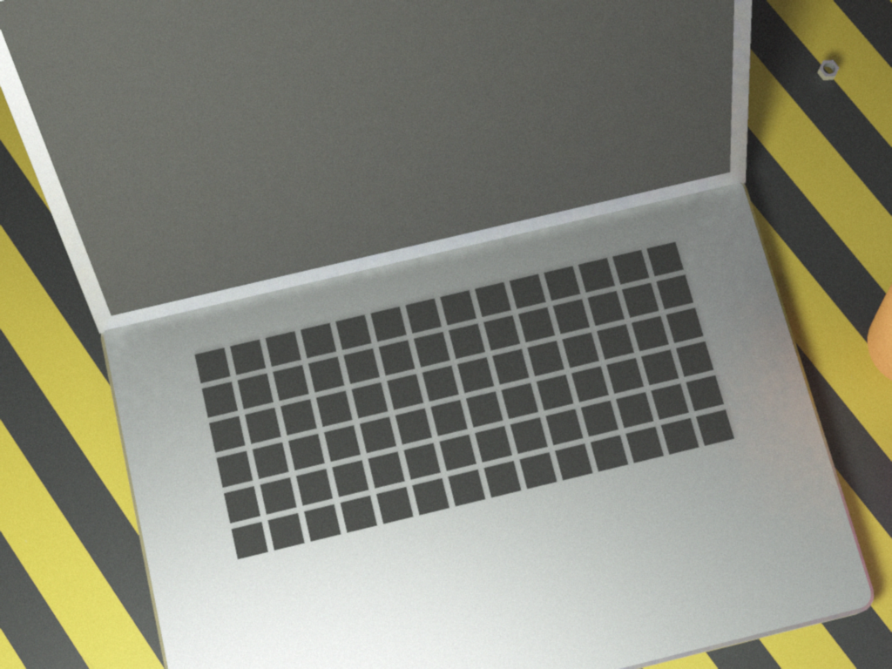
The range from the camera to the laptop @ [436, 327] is 85.6 cm.
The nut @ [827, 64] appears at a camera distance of 90.8 cm.
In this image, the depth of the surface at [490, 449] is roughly 83.8 cm.
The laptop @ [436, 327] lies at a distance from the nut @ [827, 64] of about 26.9 cm.
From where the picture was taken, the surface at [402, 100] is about 78.9 cm away.
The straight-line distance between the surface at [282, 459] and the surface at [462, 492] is 9.5 cm.
